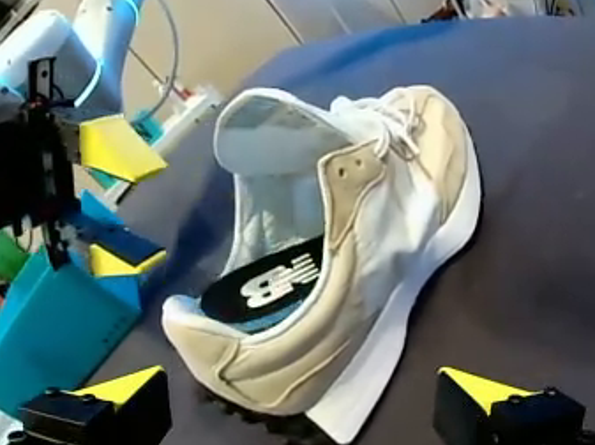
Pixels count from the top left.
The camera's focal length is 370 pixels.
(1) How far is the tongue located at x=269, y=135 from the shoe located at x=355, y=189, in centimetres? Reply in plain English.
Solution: Estimated: 5.8 centimeters.
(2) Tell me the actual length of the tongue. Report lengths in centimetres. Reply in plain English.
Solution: 7.6 centimeters, roughly.
